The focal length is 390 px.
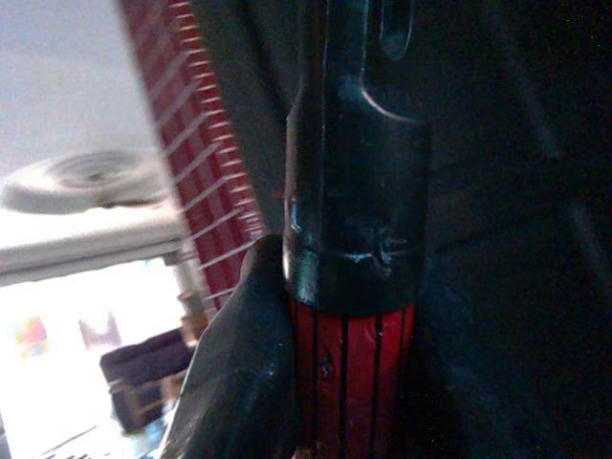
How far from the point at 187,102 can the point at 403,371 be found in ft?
2.00

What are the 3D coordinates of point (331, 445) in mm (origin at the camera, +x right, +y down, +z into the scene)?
(4, 37, 66)

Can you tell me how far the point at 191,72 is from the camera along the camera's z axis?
1.909ft

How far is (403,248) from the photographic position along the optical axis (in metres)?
0.06

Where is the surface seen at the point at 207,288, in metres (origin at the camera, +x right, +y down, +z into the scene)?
(-0.156, 0.095, 0.609)

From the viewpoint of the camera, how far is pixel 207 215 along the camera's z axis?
59.2 cm

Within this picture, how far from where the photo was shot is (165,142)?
0.65 meters

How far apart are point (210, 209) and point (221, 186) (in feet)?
0.14

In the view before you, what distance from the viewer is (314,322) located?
60mm

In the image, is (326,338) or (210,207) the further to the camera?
(210,207)

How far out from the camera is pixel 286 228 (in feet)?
0.21

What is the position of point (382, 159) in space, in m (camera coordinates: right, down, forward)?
(0.011, -0.010, 0.055)

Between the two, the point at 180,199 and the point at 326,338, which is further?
the point at 180,199

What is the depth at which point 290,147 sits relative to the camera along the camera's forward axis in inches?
2.43

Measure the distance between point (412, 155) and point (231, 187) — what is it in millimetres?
511

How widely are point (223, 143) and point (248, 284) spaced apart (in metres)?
0.51

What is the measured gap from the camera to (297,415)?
0.212ft

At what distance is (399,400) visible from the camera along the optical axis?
6.3cm

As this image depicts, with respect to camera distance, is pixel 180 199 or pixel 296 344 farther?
pixel 180 199

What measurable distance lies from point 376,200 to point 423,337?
22mm
